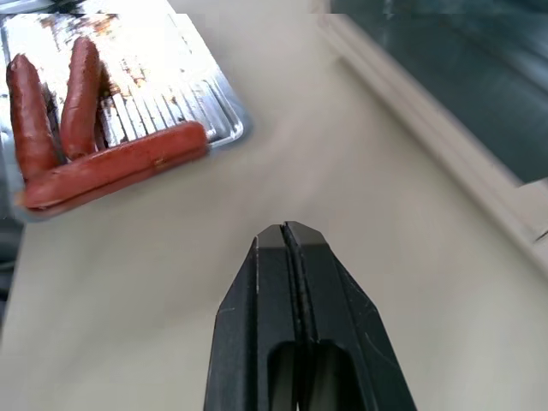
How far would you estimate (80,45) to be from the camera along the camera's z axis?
0.914 feet

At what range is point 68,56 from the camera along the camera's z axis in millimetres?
307

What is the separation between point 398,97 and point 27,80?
27.8 cm

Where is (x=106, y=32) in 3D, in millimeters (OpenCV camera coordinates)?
(-161, -170, 334)

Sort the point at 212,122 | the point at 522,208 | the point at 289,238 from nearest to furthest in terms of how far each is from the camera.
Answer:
the point at 289,238 → the point at 522,208 → the point at 212,122

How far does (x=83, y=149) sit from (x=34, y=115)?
0.05 m

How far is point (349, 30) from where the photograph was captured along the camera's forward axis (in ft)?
0.91

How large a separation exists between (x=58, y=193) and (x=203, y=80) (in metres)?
0.15

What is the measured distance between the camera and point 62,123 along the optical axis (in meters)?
0.23

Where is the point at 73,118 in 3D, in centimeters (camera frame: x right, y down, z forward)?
(-13.5, -5.9, 23.2)

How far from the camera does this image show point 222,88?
0.28 meters

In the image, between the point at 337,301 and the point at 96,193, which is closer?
the point at 337,301

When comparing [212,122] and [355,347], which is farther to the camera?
[212,122]

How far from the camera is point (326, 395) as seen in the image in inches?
2.39

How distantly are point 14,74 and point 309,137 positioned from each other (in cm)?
23.2

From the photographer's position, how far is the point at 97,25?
13.47 inches

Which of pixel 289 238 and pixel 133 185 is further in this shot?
pixel 133 185

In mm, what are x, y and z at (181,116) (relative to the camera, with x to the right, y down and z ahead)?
(-69, -69, 265)

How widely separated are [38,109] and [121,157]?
89 mm

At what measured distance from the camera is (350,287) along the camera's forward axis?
0.222ft

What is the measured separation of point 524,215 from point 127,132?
0.868 ft

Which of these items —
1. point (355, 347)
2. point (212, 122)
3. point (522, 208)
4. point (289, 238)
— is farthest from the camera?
point (212, 122)

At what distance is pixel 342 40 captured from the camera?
29.0cm
